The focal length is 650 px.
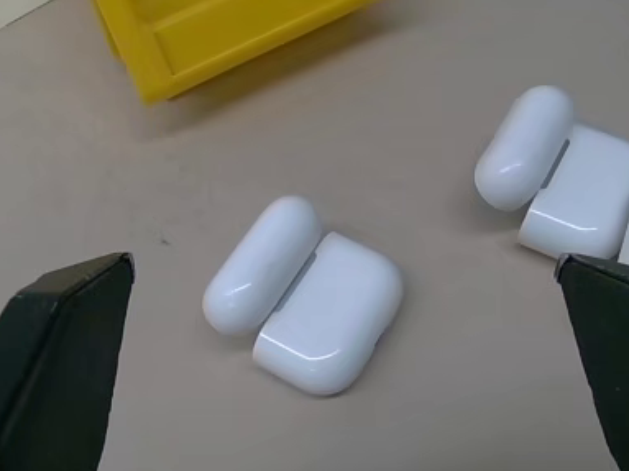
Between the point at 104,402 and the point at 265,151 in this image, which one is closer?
the point at 104,402

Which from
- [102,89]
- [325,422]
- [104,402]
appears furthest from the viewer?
[102,89]

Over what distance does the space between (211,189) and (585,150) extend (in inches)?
4.95

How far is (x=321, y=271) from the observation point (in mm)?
193

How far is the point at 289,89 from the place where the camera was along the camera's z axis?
0.840ft

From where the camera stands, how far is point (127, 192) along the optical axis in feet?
0.769

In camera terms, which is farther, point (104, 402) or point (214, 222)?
point (214, 222)

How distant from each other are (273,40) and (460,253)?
103 mm

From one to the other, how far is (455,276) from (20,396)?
163mm

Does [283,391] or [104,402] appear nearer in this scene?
[104,402]

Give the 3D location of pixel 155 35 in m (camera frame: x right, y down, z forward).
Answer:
(-0.056, -0.070, 0.225)

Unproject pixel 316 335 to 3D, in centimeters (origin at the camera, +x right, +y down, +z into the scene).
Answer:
(0.0, 2.8, 18.2)

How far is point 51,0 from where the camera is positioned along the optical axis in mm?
298

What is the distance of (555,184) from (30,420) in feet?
0.583

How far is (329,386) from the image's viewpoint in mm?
181

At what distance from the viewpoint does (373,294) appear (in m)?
0.189

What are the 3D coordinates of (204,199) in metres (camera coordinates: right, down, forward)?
(-0.039, -0.013, 0.230)

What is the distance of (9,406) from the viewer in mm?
59

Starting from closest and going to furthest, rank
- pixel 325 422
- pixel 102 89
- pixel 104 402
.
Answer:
pixel 104 402 < pixel 325 422 < pixel 102 89

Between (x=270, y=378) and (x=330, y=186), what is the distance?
0.239ft

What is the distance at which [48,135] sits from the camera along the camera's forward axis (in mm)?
254

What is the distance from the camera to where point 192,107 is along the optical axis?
25.5cm
